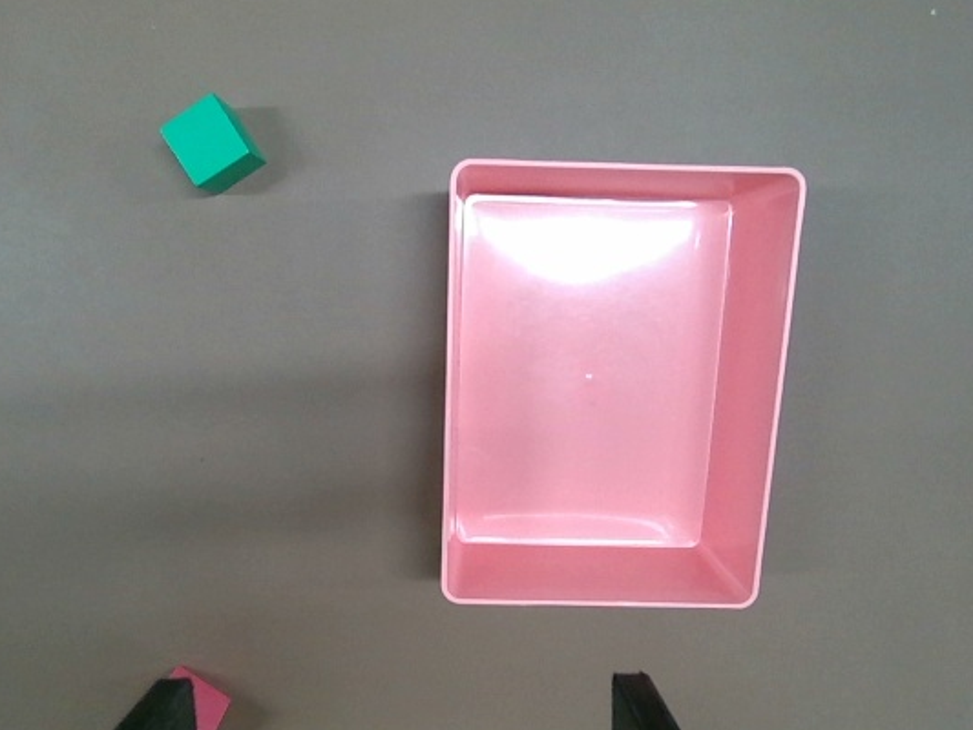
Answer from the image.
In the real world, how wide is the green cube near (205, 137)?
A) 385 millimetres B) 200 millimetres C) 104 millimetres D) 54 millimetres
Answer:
D
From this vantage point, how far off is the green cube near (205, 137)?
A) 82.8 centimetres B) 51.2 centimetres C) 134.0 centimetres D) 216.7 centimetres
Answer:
B
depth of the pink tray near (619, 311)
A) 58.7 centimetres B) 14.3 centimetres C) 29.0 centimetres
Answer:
A
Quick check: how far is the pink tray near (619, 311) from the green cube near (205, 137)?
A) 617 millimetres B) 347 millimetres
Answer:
B
